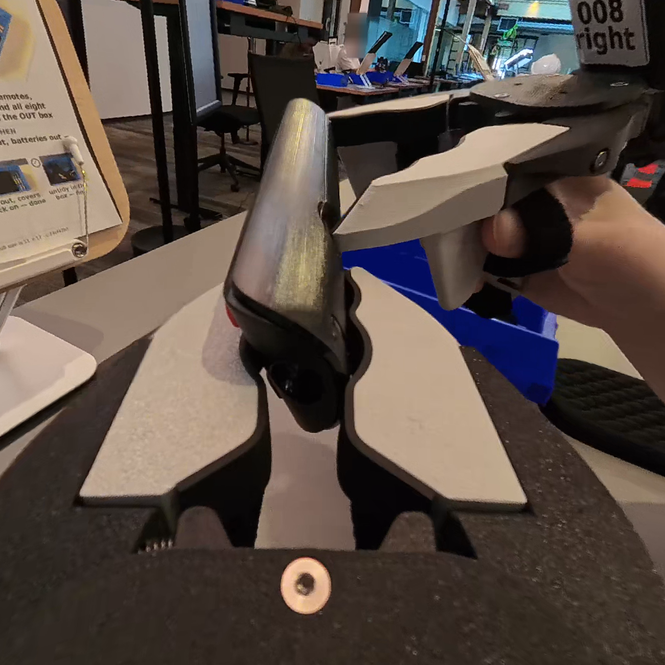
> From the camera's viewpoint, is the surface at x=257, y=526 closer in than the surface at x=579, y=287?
Nope.
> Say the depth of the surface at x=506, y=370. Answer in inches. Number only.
16.2
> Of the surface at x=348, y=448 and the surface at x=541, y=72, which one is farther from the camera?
surface at x=541, y=72
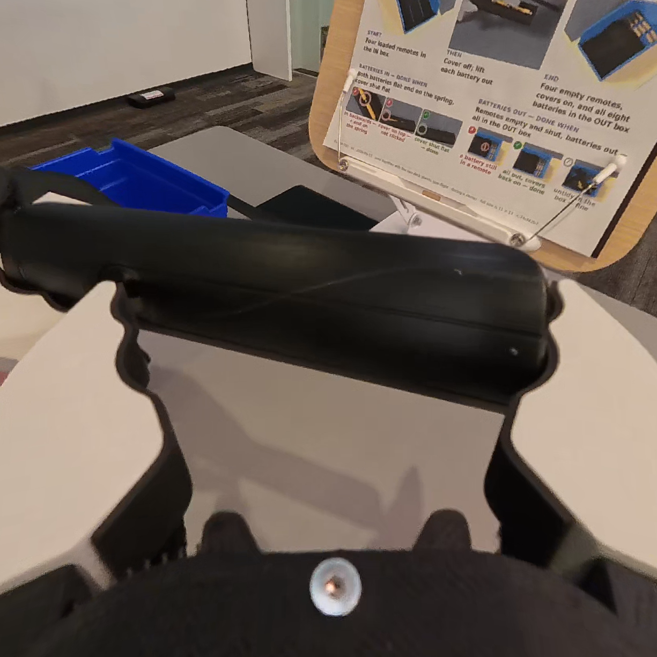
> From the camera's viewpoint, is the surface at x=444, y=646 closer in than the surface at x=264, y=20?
Yep.
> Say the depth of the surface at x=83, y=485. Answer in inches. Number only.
2.7
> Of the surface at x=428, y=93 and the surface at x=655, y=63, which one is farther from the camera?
surface at x=428, y=93
